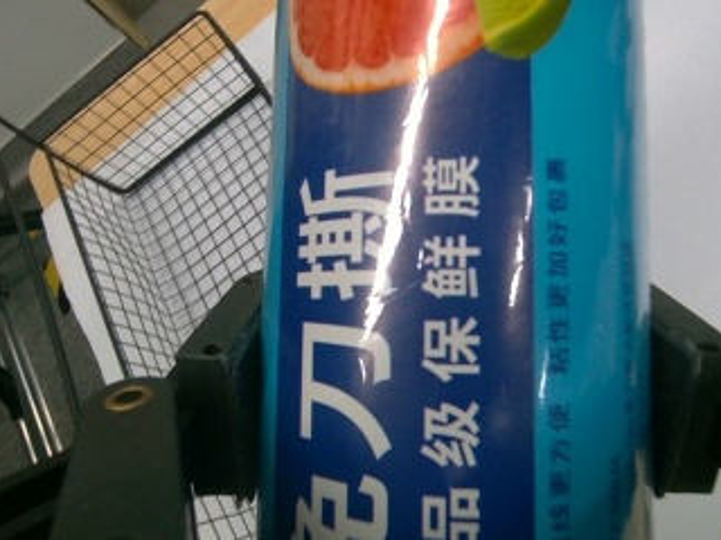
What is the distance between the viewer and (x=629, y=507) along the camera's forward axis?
0.06 meters

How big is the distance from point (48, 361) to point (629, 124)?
139.2 cm

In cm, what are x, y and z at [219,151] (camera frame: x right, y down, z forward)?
(-10.8, -9.1, 38.1)

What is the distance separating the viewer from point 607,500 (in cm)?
6.0

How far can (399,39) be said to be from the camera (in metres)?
0.06

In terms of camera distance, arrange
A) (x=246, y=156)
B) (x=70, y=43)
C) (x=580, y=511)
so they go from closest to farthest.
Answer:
(x=580, y=511), (x=246, y=156), (x=70, y=43)

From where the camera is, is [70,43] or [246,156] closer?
[246,156]

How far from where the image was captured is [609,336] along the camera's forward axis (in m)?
0.06

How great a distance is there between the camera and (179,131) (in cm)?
39.6

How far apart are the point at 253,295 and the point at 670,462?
0.239ft

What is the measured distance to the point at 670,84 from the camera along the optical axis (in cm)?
27.8

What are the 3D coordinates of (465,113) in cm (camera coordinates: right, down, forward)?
(1.3, -1.9, 6.0)

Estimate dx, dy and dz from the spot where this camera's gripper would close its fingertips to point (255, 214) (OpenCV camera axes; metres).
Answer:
(-0.090, -0.047, 0.241)

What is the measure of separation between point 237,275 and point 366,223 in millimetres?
294

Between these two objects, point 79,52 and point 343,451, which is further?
point 79,52

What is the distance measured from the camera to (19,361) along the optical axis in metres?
1.22

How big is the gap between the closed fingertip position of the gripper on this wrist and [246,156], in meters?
0.29

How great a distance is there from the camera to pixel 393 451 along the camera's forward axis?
0.06m

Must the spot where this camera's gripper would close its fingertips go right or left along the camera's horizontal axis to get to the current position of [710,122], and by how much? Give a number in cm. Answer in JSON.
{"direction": "right", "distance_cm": 18.3}

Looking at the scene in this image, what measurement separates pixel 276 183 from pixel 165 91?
1.300ft

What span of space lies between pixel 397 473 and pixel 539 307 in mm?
27

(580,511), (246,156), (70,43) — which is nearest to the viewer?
(580,511)

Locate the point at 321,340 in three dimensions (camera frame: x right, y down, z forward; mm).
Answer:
(-5, 9, 65)

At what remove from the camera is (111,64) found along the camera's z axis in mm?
1380

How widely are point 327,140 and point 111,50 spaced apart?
5.272 ft

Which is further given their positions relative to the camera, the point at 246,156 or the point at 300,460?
the point at 246,156

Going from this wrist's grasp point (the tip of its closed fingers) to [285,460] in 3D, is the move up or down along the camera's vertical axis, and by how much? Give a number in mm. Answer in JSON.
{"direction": "down", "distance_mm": 19}
